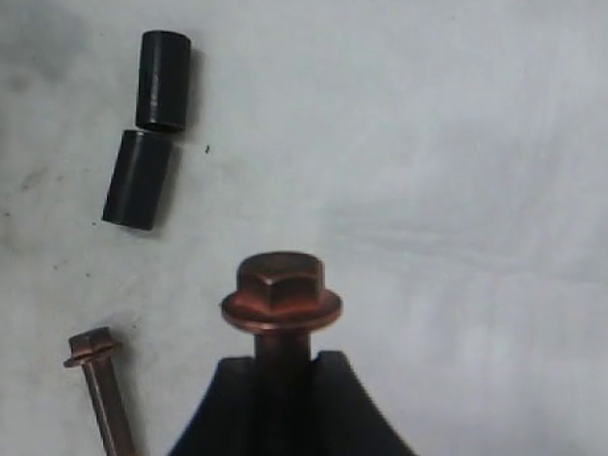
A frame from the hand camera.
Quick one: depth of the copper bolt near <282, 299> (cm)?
Somewhere near 9.9 centimetres.
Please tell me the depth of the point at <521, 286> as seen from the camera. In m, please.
It's 0.231 metres away.
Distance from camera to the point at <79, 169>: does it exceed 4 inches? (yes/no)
yes
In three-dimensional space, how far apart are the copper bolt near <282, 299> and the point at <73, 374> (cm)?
Close to 16.6 centimetres.
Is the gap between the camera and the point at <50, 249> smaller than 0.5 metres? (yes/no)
yes
